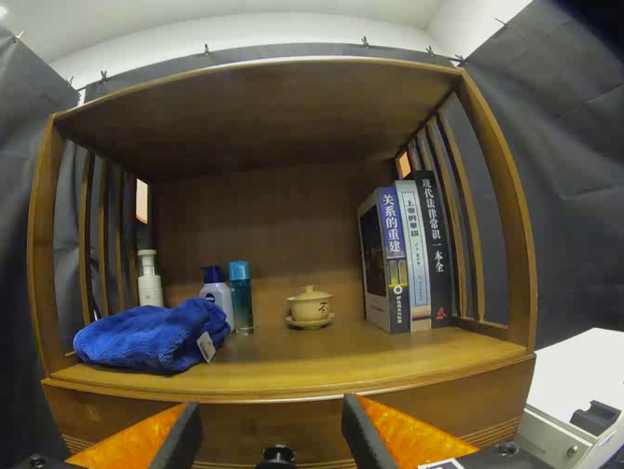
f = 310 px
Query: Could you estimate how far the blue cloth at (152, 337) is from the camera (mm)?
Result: 287
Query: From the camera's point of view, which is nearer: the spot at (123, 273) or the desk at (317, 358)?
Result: desk at (317, 358)
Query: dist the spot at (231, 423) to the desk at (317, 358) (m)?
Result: 0.148
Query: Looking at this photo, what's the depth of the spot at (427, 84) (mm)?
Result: 369
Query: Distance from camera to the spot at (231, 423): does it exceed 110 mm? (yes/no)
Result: yes
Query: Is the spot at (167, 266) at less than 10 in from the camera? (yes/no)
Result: no
